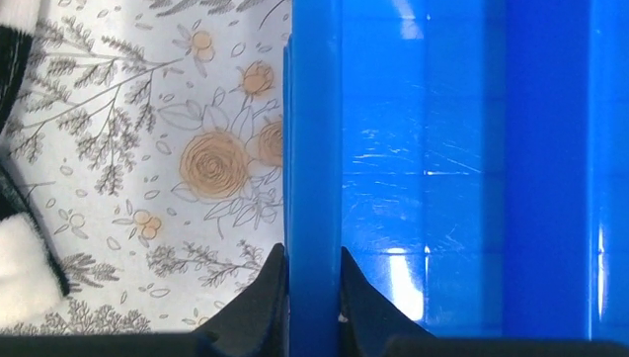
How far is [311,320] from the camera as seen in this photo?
0.345 feet

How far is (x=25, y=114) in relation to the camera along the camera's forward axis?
244 millimetres

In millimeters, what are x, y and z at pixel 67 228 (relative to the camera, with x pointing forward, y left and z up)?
(244, 142, -29)

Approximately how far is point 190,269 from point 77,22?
0.505ft

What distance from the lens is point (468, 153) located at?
18.8 centimetres

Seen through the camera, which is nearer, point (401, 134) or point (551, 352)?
point (551, 352)

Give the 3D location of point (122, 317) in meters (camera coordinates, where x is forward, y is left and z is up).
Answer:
(0.245, 0.112, -0.082)

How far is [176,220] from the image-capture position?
0.247m

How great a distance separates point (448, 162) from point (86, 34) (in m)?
0.211

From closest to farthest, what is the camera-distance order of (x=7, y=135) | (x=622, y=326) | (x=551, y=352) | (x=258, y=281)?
(x=551, y=352) < (x=258, y=281) < (x=622, y=326) < (x=7, y=135)

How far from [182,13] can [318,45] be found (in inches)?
6.68

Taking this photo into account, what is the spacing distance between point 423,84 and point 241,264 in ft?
0.466

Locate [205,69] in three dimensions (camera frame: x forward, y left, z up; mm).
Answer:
(248, 62, 62)

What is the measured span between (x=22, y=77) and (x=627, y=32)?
0.963 feet

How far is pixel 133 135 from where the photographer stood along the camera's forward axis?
0.246m

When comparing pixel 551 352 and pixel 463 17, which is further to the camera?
pixel 463 17

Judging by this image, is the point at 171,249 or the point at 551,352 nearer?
the point at 551,352

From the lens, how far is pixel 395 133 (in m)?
0.188

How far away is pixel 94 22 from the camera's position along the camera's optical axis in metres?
0.246

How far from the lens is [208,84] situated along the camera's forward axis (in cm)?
24.8

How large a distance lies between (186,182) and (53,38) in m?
0.110

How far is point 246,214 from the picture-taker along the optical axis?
0.815ft

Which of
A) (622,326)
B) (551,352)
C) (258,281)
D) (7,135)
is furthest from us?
(7,135)
